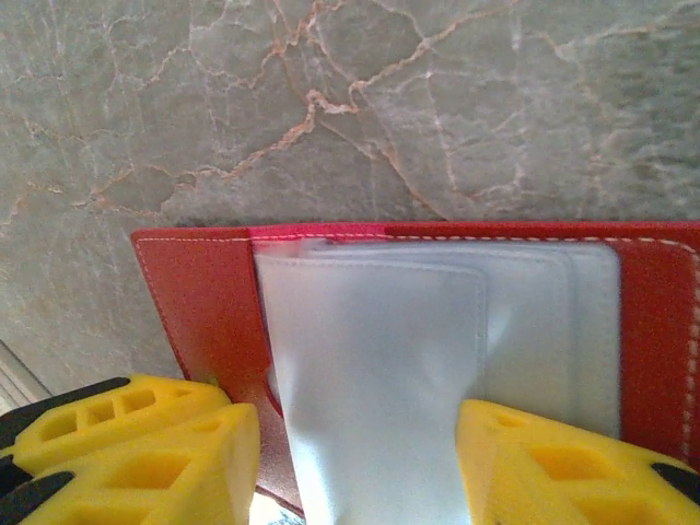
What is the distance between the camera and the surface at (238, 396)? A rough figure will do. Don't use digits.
Fifteen centimetres.
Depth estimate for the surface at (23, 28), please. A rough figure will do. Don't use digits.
Seventeen centimetres.
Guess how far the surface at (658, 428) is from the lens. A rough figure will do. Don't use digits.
Seven centimetres.
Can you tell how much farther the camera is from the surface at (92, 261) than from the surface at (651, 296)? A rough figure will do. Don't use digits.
Thirteen centimetres.
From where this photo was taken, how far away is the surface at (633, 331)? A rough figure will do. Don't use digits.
Seven centimetres.
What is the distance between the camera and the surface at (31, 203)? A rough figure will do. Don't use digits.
Twenty-two centimetres.
